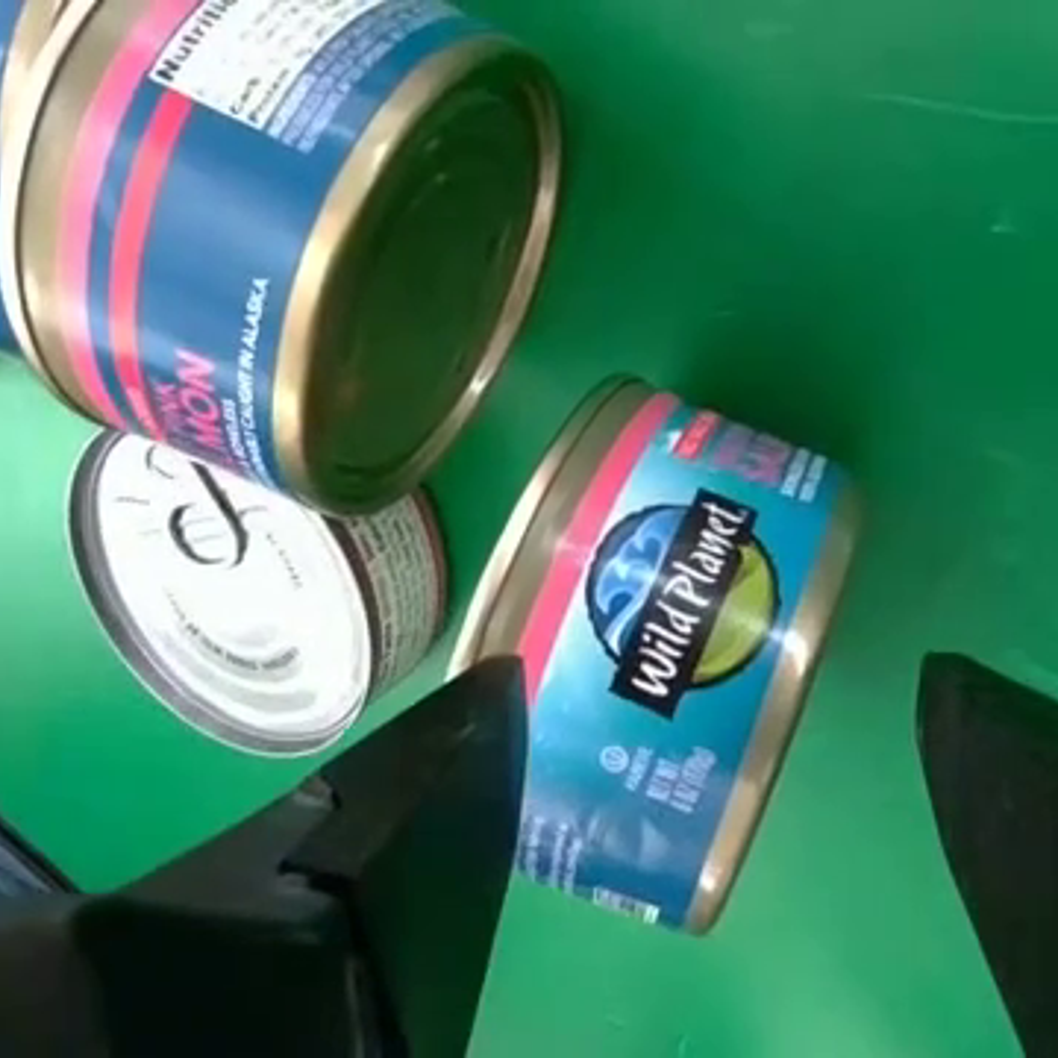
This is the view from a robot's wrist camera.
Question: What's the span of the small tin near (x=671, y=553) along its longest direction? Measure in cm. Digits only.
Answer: 7.2

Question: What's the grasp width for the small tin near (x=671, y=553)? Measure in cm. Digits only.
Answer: 4.5

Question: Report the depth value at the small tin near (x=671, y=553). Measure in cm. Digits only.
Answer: 12.6

